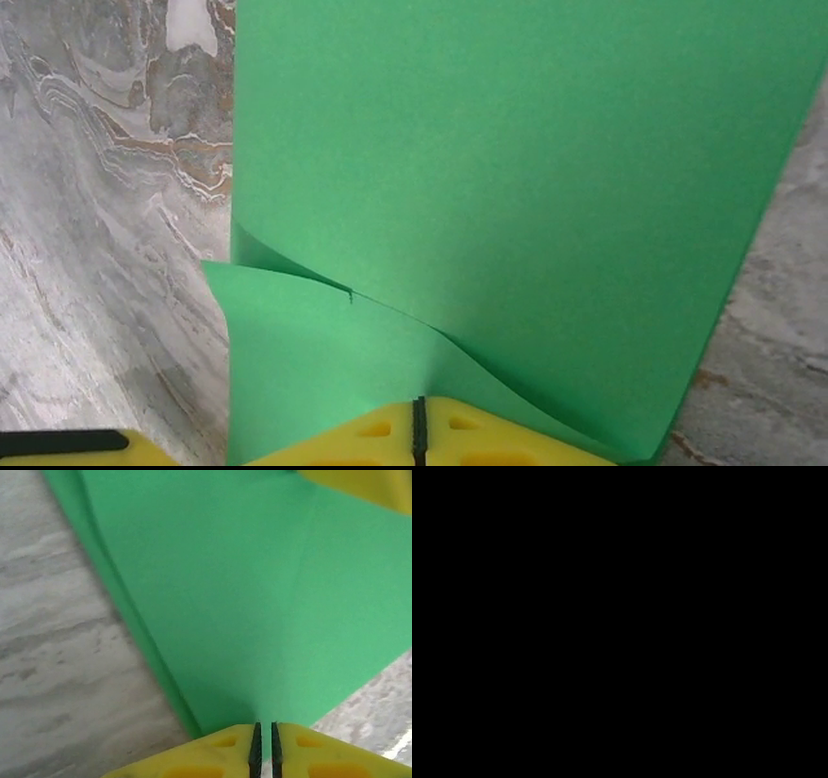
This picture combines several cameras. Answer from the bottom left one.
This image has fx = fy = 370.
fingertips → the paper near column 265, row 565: 5 centimetres
